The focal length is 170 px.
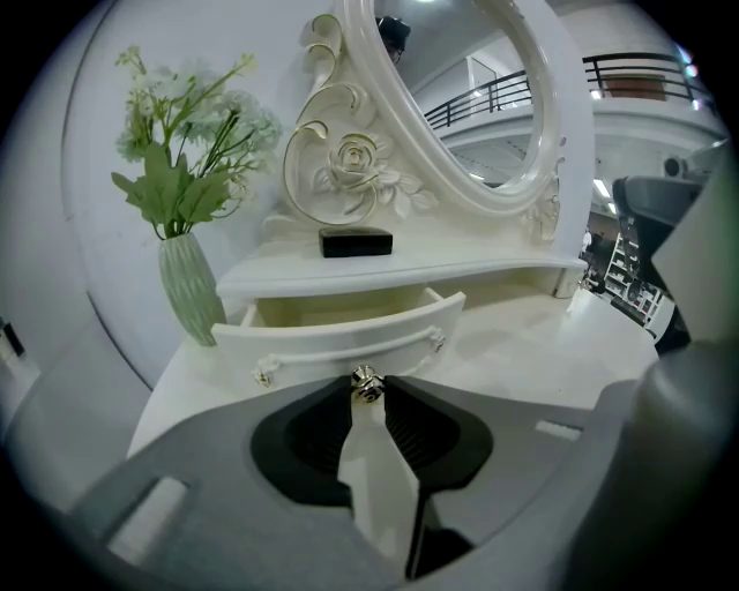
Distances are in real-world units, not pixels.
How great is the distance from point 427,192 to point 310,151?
6.78 inches

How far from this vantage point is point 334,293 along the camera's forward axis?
0.379 ft

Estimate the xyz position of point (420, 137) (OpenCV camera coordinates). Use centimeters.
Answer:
(6.6, -20.7, 17.9)

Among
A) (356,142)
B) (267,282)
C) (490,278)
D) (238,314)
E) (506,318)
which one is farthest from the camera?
(490,278)

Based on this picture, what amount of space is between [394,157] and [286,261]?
19.6cm

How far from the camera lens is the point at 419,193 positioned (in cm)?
23.2

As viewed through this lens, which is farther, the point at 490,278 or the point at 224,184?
the point at 490,278

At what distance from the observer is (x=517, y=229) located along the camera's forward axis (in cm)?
31.5

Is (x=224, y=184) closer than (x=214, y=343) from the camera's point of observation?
Yes

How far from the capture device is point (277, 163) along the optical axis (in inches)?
6.38

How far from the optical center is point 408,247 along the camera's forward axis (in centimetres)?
19.1

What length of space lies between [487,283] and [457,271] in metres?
0.230

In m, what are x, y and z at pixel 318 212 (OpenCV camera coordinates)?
(-0.067, -0.105, 0.207)

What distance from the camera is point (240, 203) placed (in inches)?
6.40

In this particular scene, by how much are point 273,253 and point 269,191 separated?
8.9cm

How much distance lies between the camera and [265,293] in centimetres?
10.9

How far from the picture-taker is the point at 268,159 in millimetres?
150
